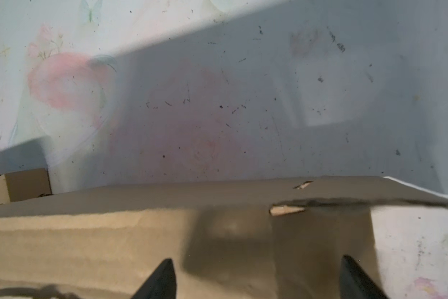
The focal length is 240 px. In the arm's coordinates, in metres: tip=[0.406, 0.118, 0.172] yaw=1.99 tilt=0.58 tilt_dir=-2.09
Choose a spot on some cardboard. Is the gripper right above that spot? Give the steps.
Cardboard: pixel (73, 249)
Where the gripper would land: (250, 270)
Error right in the picture ≈ -0.097 m
Error up in the picture ≈ -0.007 m, ignoring height (the point only appears above the landing spot because of the viewpoint)
Picture right, in the arm's axes = (cos(yaw), sin(yaw)) = (cos(1.99), sin(1.99)) = (-0.407, 0.913)
Picture up, in the arm's axes = (-sin(yaw), cos(yaw)) = (-0.913, -0.407)
Move = error right × picture right + error up × picture up = -0.097 × (-0.407, 0.913) + (-0.007) × (-0.913, -0.407) = (0.046, -0.086) m
Goal = tip + move = (0.406, 0.118) + (0.046, -0.086) = (0.452, 0.032) m
Distance to move = √(0.046² + (-0.086)²) = 0.098 m
Lined up (within 0.02 m)? 0.098 ≥ 0.02, so no
